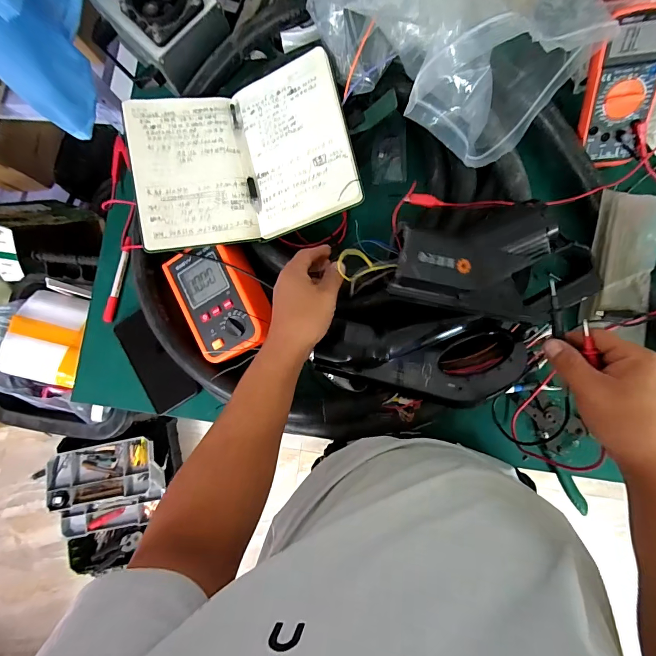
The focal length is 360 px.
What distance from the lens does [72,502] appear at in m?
1.211

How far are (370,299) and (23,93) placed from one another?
0.619 meters

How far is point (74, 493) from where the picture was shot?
121.8 centimetres

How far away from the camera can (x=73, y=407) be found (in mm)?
884

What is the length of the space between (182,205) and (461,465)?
1.447 ft

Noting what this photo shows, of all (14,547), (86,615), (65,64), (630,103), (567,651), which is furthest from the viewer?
(14,547)

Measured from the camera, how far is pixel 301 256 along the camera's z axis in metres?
0.412

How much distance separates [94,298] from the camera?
58.5 centimetres

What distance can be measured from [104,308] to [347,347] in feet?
1.309

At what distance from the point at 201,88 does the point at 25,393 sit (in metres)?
0.869

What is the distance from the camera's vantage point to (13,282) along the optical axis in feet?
3.235

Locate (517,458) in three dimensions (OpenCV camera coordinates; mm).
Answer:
(253, 174, 482)

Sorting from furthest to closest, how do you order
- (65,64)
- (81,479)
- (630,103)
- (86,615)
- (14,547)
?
(14,547) → (81,479) → (65,64) → (630,103) → (86,615)

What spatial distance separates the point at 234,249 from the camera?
0.489 meters

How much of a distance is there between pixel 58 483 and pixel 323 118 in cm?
143.9

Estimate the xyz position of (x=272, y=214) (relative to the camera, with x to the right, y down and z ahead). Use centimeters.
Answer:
(-7.3, -14.8, 47.3)

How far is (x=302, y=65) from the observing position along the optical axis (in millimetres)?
465

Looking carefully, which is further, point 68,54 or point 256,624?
point 68,54

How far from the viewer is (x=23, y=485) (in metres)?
1.407

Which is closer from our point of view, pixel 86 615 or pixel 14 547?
pixel 86 615

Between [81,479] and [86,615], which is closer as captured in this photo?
[86,615]

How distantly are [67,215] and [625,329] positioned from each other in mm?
1345

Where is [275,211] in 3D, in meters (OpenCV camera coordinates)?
(-0.069, -0.152, 0.472)
